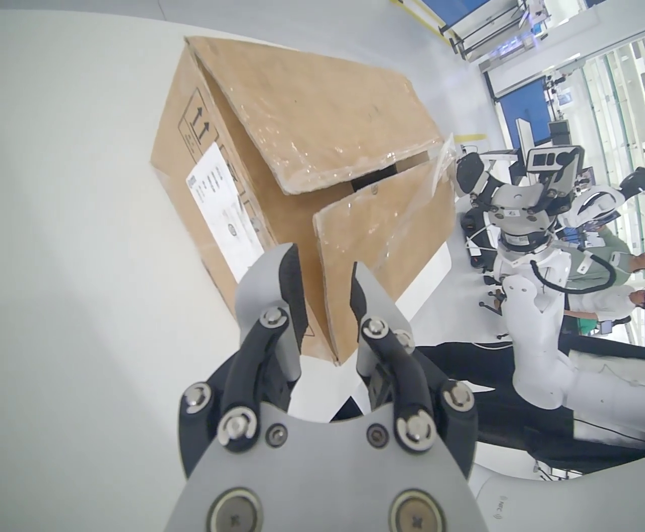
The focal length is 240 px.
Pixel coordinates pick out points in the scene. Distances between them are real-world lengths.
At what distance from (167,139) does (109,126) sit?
0.09 metres

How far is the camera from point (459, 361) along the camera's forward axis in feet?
3.30

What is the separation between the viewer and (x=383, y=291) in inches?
4.43

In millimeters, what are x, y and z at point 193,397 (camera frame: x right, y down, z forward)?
(-38, 38, 67)

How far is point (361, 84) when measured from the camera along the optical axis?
0.768 feet

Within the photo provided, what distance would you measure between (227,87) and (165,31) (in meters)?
0.26

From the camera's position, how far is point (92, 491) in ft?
0.60

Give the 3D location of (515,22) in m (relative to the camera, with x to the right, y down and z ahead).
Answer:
(2.890, -3.735, 3.226)

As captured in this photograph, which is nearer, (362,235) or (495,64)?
(362,235)

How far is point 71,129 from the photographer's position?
0.21 m

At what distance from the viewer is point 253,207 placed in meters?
0.16

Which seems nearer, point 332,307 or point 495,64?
point 332,307

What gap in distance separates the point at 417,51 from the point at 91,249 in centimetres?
336.8

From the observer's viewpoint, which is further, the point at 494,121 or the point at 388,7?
the point at 494,121

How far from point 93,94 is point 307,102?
8.92 inches

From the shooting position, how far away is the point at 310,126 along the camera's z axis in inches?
6.82

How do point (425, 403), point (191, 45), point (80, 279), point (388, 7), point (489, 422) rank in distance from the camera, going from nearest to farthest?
point (425, 403) < point (191, 45) < point (80, 279) < point (489, 422) < point (388, 7)

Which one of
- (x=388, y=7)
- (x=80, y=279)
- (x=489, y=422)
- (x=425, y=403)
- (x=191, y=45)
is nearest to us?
(x=425, y=403)

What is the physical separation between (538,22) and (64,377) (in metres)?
6.16

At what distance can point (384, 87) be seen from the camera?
0.26 m

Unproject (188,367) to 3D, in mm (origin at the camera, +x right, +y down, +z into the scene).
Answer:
(-148, 108, 253)

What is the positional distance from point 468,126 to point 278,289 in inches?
157.60

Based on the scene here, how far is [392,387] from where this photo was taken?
69 millimetres
